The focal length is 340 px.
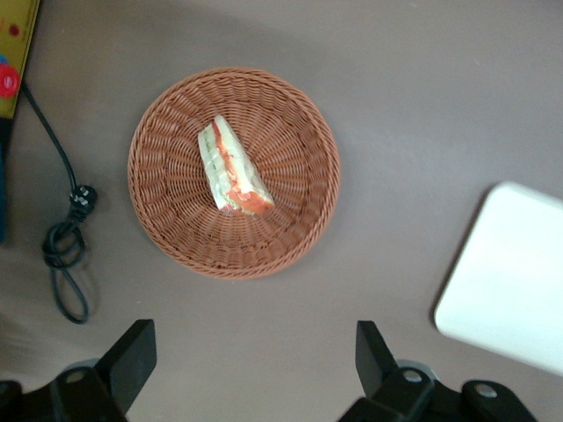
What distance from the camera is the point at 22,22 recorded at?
0.449 meters

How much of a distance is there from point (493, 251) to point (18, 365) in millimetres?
801

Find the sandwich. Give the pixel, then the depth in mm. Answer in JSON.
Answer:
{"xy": [231, 167], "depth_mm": 418}

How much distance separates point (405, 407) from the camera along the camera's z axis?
3.47 inches

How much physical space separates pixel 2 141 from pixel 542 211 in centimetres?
83.2

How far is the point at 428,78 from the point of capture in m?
0.509

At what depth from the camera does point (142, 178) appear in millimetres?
478

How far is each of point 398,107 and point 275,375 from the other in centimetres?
47.9

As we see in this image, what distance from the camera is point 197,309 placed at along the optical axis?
557mm

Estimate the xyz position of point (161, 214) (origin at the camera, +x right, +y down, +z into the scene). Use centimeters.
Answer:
(-17.9, -0.2, 49.8)

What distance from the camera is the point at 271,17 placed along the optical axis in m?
0.489

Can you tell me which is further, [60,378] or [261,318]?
[261,318]

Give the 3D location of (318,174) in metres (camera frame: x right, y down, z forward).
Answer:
(0.050, -0.059, 0.493)

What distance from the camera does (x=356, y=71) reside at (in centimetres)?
50.4

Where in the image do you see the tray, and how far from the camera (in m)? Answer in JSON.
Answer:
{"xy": [506, 281], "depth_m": 0.559}

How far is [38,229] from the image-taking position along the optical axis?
0.529 metres

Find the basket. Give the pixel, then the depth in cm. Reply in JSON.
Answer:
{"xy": [167, 220], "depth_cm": 50.3}

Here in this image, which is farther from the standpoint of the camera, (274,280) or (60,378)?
(274,280)

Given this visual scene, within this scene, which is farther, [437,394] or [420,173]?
[420,173]

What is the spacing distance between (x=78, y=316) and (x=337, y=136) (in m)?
0.506
